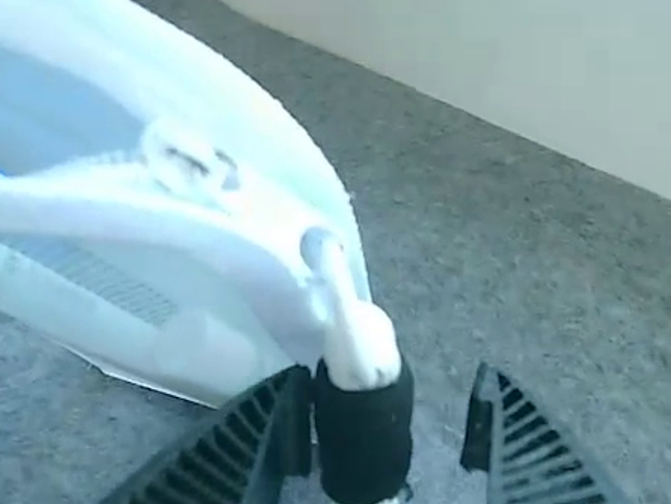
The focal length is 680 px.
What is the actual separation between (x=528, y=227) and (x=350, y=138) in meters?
0.134

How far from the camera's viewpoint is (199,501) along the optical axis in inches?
3.70

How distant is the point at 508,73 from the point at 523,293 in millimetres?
176

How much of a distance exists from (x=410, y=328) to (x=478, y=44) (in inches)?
8.95

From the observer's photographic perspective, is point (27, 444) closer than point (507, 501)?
No

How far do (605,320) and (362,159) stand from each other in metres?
0.179

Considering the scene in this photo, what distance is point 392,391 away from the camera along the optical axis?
0.117 meters

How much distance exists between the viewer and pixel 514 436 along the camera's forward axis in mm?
105

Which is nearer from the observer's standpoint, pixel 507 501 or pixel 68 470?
pixel 507 501

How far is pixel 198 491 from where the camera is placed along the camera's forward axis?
9.4 cm

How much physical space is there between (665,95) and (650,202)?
0.065m

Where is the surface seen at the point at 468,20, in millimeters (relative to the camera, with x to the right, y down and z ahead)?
(88, -153, 449)

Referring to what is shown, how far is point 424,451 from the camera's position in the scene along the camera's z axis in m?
0.269

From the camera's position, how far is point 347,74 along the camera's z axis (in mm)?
519

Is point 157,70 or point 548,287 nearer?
point 157,70

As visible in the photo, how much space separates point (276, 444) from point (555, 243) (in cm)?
29.5

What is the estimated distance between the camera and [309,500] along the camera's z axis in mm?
251

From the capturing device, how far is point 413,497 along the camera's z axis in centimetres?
25.4

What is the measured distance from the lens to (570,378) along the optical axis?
302 millimetres

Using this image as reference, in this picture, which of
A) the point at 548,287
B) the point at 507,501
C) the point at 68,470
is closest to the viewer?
the point at 507,501

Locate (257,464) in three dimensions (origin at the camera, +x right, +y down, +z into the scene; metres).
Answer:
(-0.012, 0.032, 0.102)

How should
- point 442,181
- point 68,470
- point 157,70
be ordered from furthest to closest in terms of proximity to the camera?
point 442,181
point 68,470
point 157,70

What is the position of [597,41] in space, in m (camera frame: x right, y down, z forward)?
(0.155, -0.124, 0.397)
